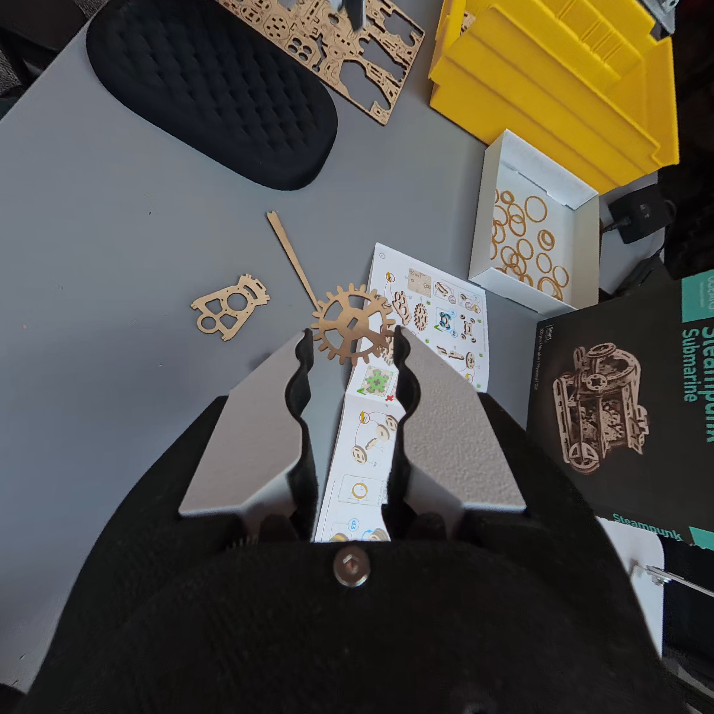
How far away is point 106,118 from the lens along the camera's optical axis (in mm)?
225

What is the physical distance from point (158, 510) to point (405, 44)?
0.511 meters

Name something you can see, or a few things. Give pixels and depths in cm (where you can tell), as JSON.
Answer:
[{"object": "punched wooden sheet", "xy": [328, 46], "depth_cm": 30.9}, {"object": "stick", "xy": [293, 259], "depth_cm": 25.9}, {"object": "wooden gear", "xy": [349, 324]}]

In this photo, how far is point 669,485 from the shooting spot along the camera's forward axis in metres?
0.212

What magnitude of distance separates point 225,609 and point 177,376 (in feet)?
0.674

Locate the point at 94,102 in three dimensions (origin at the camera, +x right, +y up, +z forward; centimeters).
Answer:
(-19.6, 19.0, 22.4)

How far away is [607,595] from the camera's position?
50 mm

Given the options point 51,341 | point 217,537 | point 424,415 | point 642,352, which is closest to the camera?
point 217,537

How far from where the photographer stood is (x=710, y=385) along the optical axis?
21.0cm

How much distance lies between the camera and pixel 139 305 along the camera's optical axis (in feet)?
0.705

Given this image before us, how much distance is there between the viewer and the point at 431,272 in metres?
0.317

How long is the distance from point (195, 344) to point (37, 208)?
133 mm

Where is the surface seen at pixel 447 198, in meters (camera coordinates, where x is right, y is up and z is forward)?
(0.104, 0.182, 0.344)

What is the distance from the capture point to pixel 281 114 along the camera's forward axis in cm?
26.0

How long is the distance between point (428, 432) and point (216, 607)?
56mm

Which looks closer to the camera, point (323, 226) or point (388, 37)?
point (323, 226)

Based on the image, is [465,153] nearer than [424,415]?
No

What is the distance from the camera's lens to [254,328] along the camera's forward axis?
0.242 m
